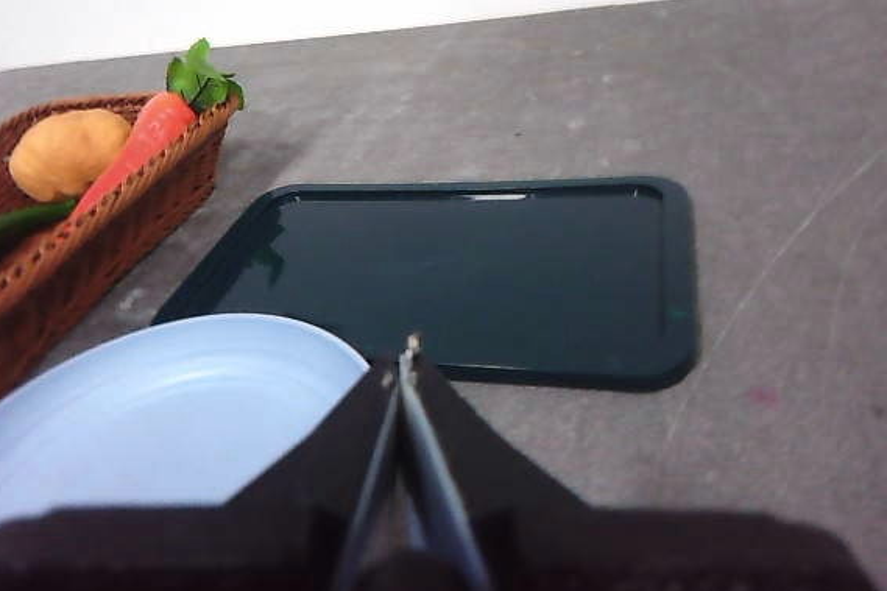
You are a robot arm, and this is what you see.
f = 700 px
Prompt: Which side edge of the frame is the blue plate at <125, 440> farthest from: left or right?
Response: right

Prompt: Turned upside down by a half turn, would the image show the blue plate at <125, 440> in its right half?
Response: yes

